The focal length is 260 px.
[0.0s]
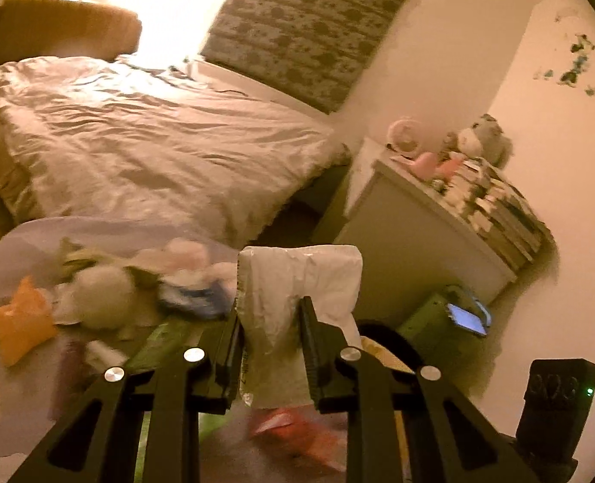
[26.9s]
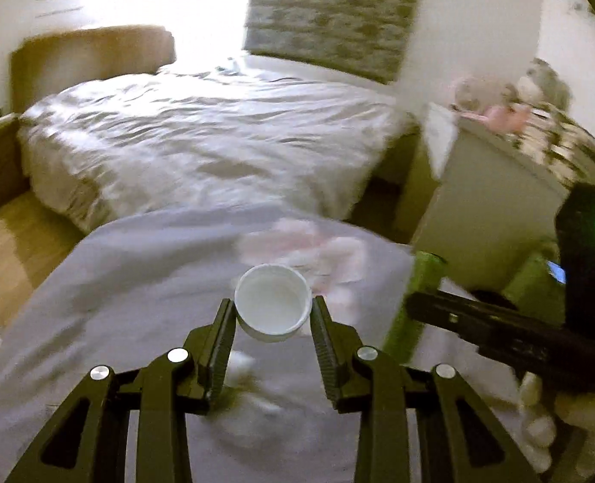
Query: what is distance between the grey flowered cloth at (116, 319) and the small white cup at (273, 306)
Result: Roughly 17.3cm
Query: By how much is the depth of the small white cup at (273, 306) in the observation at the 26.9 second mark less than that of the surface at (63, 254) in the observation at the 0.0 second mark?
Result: 8.7cm
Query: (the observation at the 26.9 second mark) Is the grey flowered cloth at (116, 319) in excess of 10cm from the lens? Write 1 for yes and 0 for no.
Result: 1
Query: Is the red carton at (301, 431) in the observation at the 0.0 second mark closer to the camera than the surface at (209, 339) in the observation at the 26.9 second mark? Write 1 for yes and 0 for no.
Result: 0
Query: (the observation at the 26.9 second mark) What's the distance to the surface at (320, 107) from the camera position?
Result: Roughly 128.4cm
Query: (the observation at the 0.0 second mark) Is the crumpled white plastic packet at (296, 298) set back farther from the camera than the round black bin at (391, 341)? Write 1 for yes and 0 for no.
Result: 0
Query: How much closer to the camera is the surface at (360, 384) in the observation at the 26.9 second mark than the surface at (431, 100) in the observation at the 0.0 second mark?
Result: 133.9cm
